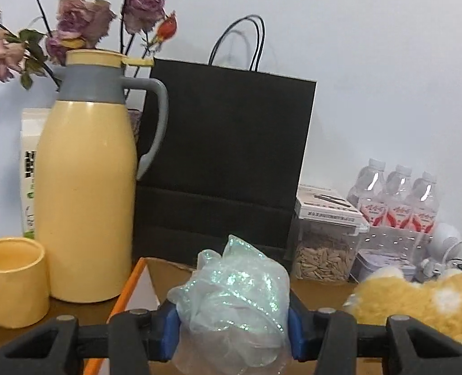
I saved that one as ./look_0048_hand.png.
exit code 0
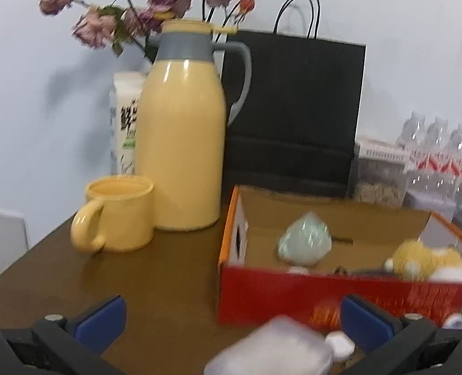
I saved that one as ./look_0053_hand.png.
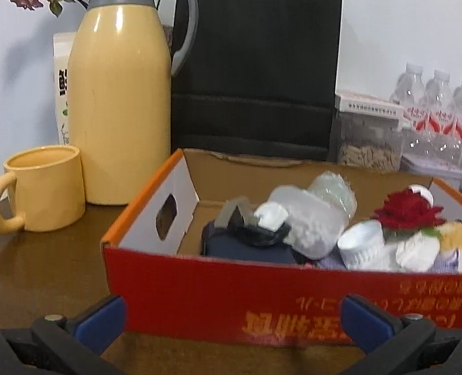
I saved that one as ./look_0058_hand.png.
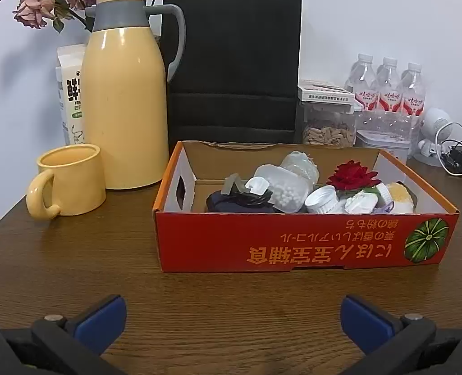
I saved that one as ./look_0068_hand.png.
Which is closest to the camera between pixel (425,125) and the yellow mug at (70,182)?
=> The yellow mug at (70,182).
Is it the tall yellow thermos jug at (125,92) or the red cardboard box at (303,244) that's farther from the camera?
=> The tall yellow thermos jug.
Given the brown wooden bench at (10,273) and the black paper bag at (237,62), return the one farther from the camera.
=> The black paper bag.
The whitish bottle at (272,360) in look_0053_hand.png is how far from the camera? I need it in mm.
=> Approximately 216mm.
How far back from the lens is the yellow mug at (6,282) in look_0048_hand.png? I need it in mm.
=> Approximately 292mm.
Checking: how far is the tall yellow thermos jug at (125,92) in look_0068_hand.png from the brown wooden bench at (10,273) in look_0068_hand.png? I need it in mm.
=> Approximately 293mm.
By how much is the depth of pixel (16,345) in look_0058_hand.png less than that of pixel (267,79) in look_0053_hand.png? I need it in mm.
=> 513mm.
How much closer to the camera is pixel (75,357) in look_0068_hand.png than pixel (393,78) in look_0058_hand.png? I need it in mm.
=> 499mm.
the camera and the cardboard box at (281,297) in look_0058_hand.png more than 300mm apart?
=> No.
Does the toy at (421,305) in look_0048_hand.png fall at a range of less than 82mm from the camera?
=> No.
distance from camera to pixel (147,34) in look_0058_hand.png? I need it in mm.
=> Approximately 372mm.
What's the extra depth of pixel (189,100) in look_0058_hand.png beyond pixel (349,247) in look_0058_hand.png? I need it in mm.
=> Approximately 254mm.
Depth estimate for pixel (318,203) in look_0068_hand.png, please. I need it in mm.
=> Approximately 386mm.
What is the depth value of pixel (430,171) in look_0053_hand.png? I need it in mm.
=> Approximately 644mm.
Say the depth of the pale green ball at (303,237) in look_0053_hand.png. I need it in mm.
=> Approximately 405mm.
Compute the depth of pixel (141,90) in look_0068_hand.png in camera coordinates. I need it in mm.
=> Approximately 475mm.
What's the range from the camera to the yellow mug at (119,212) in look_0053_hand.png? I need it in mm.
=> Approximately 413mm.
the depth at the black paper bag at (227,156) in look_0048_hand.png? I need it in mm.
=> Approximately 511mm.
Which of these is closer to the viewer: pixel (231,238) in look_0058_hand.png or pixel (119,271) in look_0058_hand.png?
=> Pixel (119,271) in look_0058_hand.png.
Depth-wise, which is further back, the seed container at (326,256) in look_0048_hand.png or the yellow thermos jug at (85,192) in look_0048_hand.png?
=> The seed container.
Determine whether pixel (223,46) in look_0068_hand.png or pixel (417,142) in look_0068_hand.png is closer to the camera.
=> Pixel (223,46) in look_0068_hand.png.
